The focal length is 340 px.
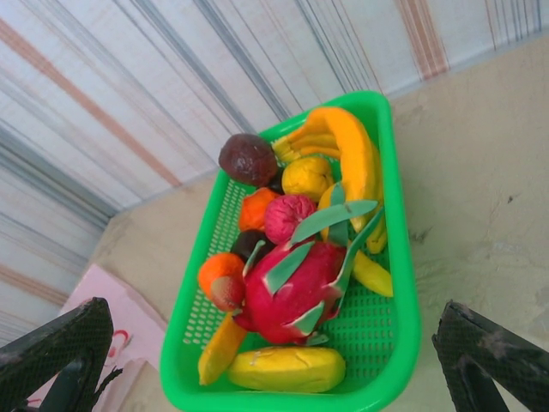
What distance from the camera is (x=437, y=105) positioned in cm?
48.6

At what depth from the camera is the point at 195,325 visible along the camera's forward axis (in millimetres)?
384

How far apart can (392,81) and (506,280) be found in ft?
1.27

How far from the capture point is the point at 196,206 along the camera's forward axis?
70.5 centimetres

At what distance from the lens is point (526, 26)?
48.0cm

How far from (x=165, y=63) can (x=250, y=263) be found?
1.432ft

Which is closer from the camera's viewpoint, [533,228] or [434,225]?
[533,228]

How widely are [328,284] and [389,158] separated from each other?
0.14 meters

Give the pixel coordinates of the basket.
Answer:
[399,284]

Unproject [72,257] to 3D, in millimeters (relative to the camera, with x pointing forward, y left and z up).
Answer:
(897, 535, -142)

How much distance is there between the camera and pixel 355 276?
0.36 meters

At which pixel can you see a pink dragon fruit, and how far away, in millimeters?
(296, 287), 315 millimeters

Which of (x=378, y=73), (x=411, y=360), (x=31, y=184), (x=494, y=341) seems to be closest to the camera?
(x=494, y=341)

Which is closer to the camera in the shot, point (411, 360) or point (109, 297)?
point (411, 360)

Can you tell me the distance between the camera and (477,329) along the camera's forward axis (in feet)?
0.24

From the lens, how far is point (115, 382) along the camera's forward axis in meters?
0.52

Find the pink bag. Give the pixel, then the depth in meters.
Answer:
(121, 318), 0.612 meters

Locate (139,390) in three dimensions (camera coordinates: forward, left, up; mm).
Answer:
(479, 190, -266)

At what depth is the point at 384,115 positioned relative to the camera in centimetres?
38.1

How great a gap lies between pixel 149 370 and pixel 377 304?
1.152 ft
